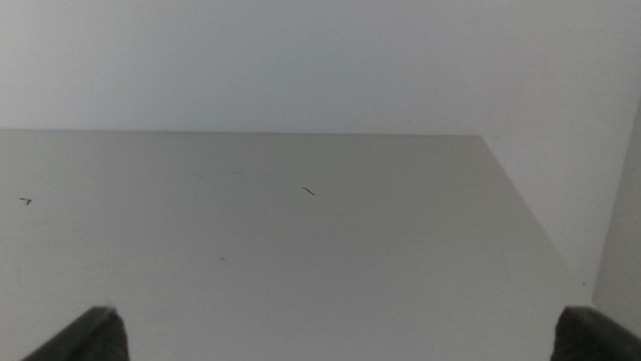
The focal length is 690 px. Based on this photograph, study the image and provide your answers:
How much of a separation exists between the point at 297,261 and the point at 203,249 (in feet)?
0.21

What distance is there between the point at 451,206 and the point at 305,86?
0.18 meters

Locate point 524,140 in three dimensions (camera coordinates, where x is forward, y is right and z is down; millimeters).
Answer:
(678, 197, -39)

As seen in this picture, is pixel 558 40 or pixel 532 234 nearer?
pixel 532 234

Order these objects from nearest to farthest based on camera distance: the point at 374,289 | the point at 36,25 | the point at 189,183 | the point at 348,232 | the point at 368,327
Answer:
the point at 368,327 < the point at 374,289 < the point at 348,232 < the point at 189,183 < the point at 36,25

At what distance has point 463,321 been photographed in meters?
0.41

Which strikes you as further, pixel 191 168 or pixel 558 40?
pixel 558 40

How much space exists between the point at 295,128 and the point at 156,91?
134mm

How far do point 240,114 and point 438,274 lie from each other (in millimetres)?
274

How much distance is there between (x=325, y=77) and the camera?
63.7 cm

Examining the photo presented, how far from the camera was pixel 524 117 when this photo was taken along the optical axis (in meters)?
0.67

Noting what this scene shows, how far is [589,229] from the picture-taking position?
0.73m

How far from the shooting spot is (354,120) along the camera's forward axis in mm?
658

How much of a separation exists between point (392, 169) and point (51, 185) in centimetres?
28.2

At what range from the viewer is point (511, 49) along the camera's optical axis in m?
0.63

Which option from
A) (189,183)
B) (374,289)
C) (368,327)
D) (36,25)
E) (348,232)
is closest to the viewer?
(368,327)

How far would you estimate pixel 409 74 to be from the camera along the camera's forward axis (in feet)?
2.10

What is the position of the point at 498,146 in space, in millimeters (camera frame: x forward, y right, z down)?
(679, 172, -33)

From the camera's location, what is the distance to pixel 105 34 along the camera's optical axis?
60.6 centimetres

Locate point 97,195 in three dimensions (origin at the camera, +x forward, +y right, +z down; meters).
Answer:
(0.536, -0.173, 0.012)

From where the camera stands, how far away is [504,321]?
41.5 centimetres

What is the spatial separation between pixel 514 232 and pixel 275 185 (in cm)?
18.8

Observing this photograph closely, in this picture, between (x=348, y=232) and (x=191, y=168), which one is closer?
(x=348, y=232)
